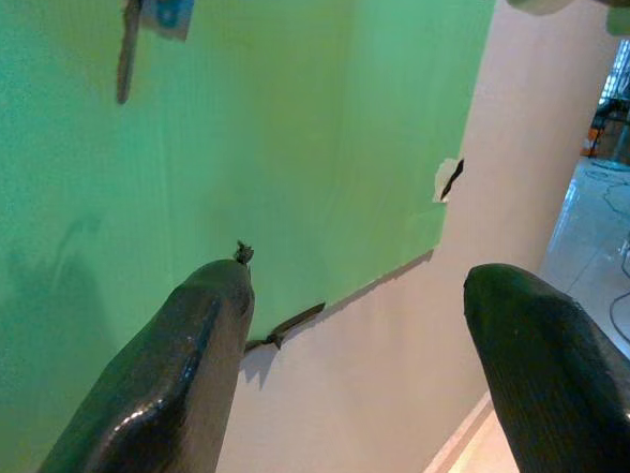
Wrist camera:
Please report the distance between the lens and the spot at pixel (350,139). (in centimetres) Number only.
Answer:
29.3
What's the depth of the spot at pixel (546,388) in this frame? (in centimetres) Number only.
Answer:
6.6
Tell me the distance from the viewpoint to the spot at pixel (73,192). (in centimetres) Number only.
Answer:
17.2
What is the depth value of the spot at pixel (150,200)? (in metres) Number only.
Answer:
0.199
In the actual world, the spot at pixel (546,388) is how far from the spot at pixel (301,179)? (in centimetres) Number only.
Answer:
21.6
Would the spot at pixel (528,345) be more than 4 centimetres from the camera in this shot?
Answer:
yes
